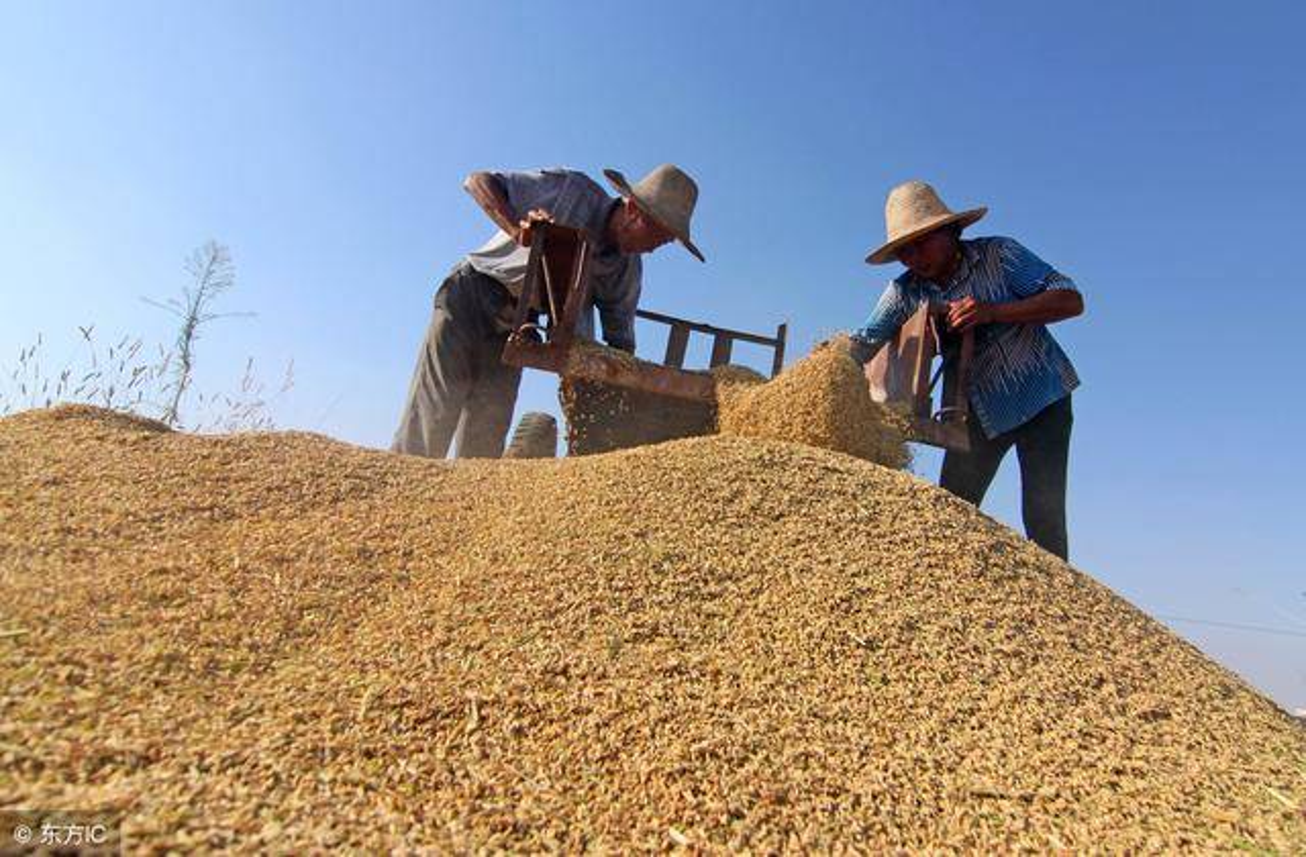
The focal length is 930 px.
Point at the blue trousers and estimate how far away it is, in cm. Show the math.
Position in the image: (1033, 472)
Opposite edges: (970, 427), (1068, 539)
Apparent size = √((1068 - 970)² + (539 - 427)²) = 149 px
Real size ≈ 45.9 cm
Distance from the camera = focal length × real size / apparent size = 930 × 45.9 / 149 = 286.5 cm
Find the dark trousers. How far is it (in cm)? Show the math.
Position in the image: (462, 374)
Opposite edges: (441, 458), (478, 274)
Apparent size = √((478 - 441)² + (458 - 274)²) = 188 px
Real size ≈ 67.4 cm
Distance from the camera = focal length × real size / apparent size = 930 × 67.4 / 188 = 333.4 cm
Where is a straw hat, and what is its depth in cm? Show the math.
Position in the image: (915, 217)
Opposite edges: (866, 258), (984, 207)
Apparent size = √((984 - 866)² + (258 - 207)²) = 129 px
Real size ≈ 42.8 cm
Distance from the camera = focal length × real size / apparent size = 930 × 42.8 / 129 = 308.6 cm
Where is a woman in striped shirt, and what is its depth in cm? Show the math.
Position in the image: (1000, 349)
Opposite edges: (919, 182), (1066, 553)
Apparent size = √((1066 - 919)² + (553 - 182)²) = 399 px
Real size ≈ 126.1 cm
Distance from the camera = focal length × real size / apparent size = 930 × 126.1 / 399 = 293.9 cm
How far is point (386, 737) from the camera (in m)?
1.329
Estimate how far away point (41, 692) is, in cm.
131.9
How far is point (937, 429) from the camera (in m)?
2.911
